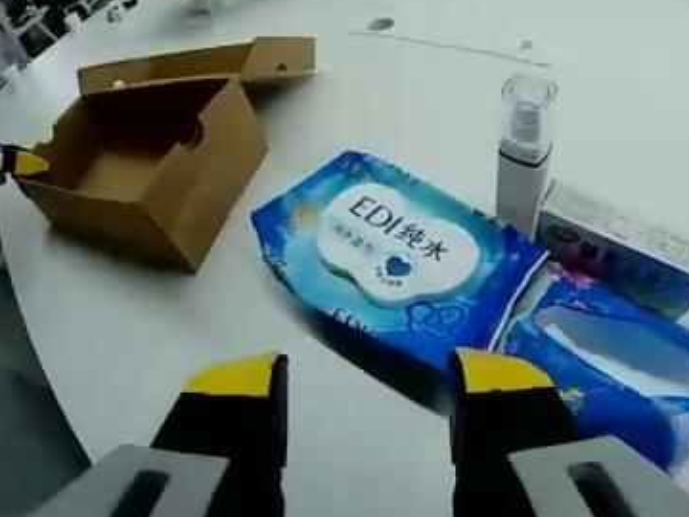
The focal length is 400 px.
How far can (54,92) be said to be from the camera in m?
0.77

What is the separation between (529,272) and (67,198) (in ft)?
1.25

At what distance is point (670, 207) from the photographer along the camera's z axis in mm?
239

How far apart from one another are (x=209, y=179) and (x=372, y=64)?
25.1cm

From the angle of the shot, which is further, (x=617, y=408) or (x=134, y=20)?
(x=134, y=20)

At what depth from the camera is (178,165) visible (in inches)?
11.21

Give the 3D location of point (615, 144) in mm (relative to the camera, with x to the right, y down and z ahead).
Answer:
(238, -89, 286)

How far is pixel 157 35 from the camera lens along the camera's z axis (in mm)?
744

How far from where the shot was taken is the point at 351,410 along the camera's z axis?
23.8cm

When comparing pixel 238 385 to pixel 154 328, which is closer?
pixel 238 385

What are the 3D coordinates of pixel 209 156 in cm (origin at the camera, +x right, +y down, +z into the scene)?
(-11.2, -8.1, 31.3)

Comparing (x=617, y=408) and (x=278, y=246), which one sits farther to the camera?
(x=278, y=246)

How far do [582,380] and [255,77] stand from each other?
343 mm

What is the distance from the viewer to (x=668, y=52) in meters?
0.33

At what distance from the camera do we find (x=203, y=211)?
0.32 metres

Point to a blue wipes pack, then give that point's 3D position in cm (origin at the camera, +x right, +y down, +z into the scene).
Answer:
(399, 246), at (3.3, -0.7, 24.5)

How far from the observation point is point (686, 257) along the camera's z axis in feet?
0.53

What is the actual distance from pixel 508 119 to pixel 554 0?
1.453 feet
